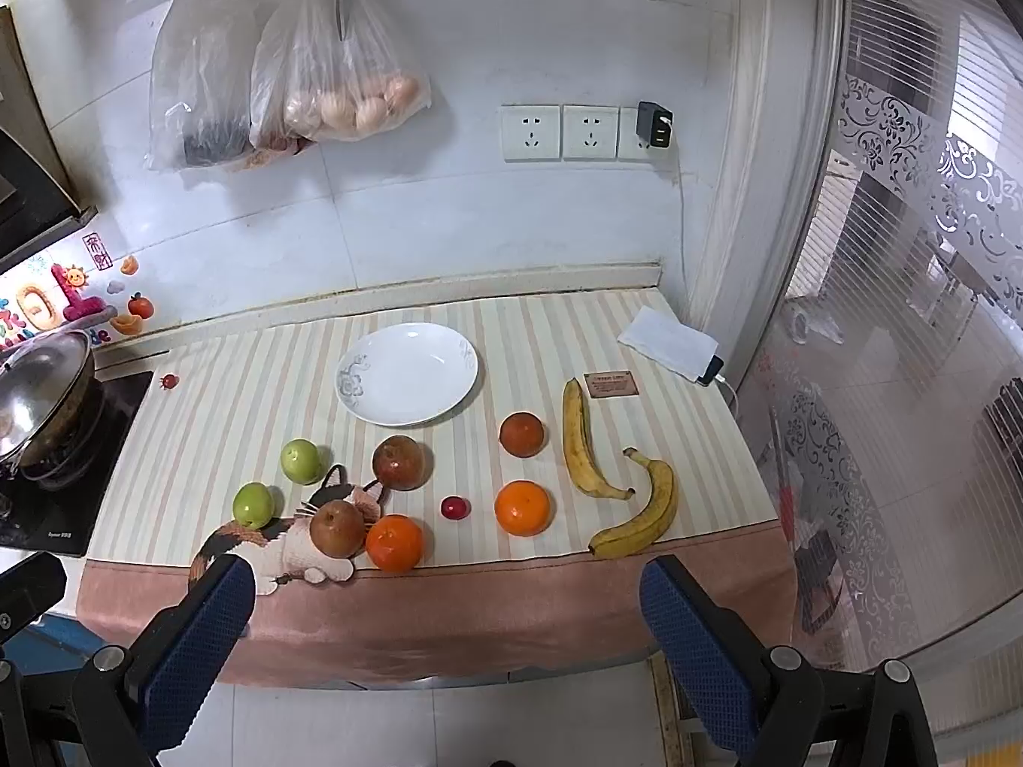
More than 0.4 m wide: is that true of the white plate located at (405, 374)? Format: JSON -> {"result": false}
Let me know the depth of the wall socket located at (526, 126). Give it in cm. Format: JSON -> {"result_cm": 56.7}
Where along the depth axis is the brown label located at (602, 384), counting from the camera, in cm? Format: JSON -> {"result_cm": 65.0}
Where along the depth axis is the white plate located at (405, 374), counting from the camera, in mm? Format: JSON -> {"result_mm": 698}
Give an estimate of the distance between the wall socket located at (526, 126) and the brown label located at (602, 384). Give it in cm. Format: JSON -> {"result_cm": 39.8}
